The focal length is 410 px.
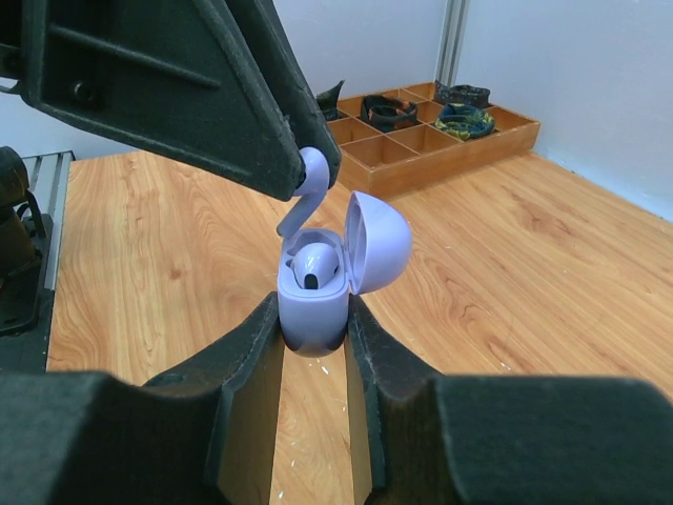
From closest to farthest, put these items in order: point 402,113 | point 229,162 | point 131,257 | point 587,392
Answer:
1. point 587,392
2. point 229,162
3. point 131,257
4. point 402,113

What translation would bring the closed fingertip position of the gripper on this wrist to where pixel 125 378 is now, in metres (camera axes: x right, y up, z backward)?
(-0.162, -0.085, -0.180)

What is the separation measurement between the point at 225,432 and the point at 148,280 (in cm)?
39.9

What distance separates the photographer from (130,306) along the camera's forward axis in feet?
1.288

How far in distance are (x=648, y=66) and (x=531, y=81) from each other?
0.183m

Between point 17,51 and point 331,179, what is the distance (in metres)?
0.098

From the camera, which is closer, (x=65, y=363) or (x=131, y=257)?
(x=65, y=363)

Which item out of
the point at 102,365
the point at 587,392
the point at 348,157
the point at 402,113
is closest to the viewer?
the point at 587,392

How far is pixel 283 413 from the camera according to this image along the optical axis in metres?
0.306

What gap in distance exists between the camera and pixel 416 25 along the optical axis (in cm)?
78.5

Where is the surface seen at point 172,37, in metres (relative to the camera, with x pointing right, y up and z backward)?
(-0.044, 0.058, -0.111)

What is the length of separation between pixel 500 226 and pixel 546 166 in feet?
0.699

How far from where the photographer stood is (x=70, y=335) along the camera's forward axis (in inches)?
14.30

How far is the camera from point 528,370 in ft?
1.113

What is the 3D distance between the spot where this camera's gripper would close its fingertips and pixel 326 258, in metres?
0.039

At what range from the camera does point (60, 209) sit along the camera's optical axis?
20.69 inches

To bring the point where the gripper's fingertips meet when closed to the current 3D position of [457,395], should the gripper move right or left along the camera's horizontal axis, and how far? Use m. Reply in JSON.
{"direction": "right", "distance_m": 0.017}

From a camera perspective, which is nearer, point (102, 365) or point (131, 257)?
point (102, 365)

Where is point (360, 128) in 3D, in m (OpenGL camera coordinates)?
(0.043, 0.193, -0.655)

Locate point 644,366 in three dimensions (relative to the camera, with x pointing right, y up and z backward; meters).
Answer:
(0.264, -0.099, -0.343)

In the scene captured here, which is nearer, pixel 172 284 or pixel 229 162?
pixel 229 162

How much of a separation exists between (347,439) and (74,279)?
32.6 centimetres

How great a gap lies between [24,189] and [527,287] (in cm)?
50.1

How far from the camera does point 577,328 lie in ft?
1.233

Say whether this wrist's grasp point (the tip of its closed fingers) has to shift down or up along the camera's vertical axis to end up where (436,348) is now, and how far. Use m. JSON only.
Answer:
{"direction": "down", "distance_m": 0.067}

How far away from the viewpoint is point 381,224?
11.3 centimetres

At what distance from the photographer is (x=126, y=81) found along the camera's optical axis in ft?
0.390
